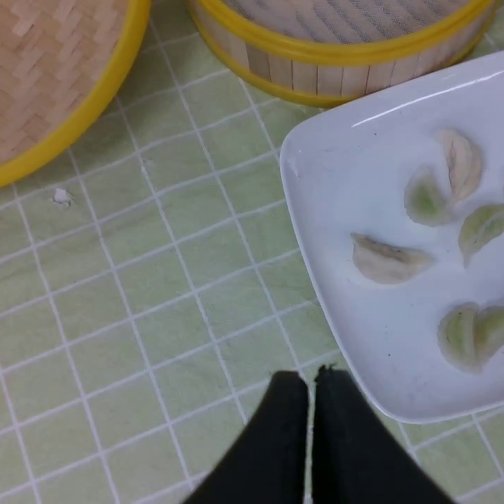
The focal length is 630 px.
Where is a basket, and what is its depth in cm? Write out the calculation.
Location: (317, 74)
Edge pixels: (214, 53), (467, 53)
Apparent span = 467 − 214 = 253 px
True span ≈ 19.2 cm
Depth = focal length × true span / apparent span = 630 × 19.2 / 253 = 47.8 cm
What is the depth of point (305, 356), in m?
0.434
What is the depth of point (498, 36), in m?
0.499
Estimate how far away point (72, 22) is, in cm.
46.4
